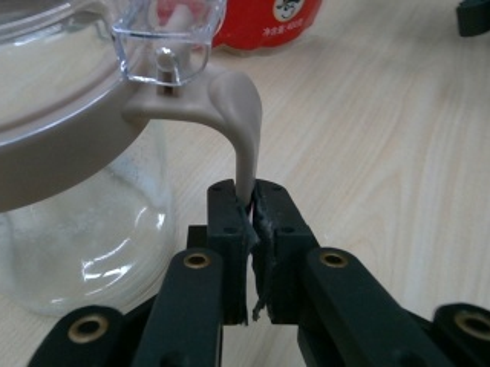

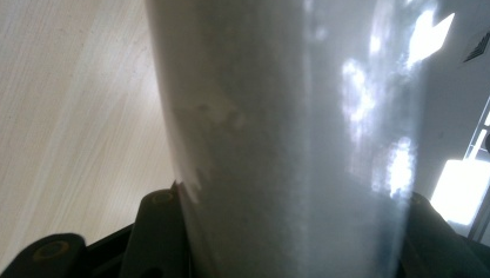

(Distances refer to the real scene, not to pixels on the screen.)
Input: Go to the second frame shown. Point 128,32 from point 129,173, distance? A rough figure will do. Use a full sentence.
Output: The real-world distance between point 128,32 and point 129,173 is approximately 17 cm.
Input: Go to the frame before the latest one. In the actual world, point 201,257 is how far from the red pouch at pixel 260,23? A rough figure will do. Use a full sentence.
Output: A string stretched from point 201,257 to the red pouch at pixel 260,23 would measure 19 cm.
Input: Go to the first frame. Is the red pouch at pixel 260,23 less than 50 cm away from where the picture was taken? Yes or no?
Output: yes
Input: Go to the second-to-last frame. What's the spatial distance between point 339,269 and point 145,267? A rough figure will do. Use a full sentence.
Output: Measured in 3D, the distance from point 339,269 to point 145,267 is 8 cm.
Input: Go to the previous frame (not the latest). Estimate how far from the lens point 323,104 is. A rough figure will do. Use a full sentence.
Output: The camera is separated from point 323,104 by 21 cm.
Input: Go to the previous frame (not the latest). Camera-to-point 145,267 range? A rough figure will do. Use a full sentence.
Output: The estimated depth of point 145,267 from the camera is 12 cm.
